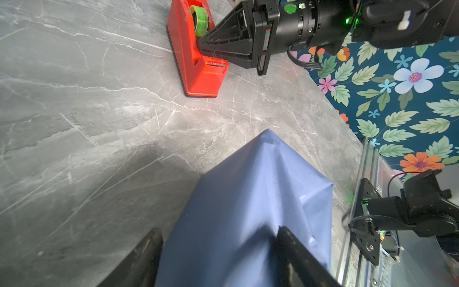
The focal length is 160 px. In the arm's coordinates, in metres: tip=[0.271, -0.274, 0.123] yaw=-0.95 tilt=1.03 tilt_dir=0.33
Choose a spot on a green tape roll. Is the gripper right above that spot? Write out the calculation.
Green tape roll: pixel (198, 11)
Spot straight below the gripper: (219, 237)
Gap right in the image ≈ -0.020 m
Gap up in the image ≈ 0.286 m
Image right, in the arm's axes = (cos(yaw), sin(yaw)) = (cos(-0.95), sin(-0.95)) = (0.582, -0.813)
Image up, in the arm's axes = (-sin(yaw), cos(yaw)) = (0.813, 0.582)
Move = gap right · image right + gap up · image up = -0.020 · (0.582, -0.813) + 0.286 · (0.813, 0.582) = (0.221, 0.183) m
New position = tip + move = (0.271, -0.274) + (0.221, 0.183) = (0.492, -0.091) m
Length of the move = √(0.221² + 0.183²) = 0.287 m
Lined up (within 0.02 m)? 0.287 ≥ 0.02, so no
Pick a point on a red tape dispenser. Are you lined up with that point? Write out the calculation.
Red tape dispenser: pixel (203, 70)
Spot straight below the gripper: (219, 237)
Gap right in the image ≈ 0.001 m
Gap up in the image ≈ 0.199 m
Image right, in the arm's axes = (cos(yaw), sin(yaw)) = (cos(-0.95), sin(-0.95)) = (0.582, -0.813)
Image up, in the arm's axes = (-sin(yaw), cos(yaw)) = (0.813, 0.582)
Move = gap right · image right + gap up · image up = 0.001 · (0.582, -0.813) + 0.199 · (0.813, 0.582) = (0.162, 0.115) m
New position = tip + move = (0.271, -0.274) + (0.162, 0.115) = (0.433, -0.159) m
Length of the move = √(0.162² + 0.115²) = 0.199 m
Lined up (within 0.02 m)? 0.199 ≥ 0.02, so no
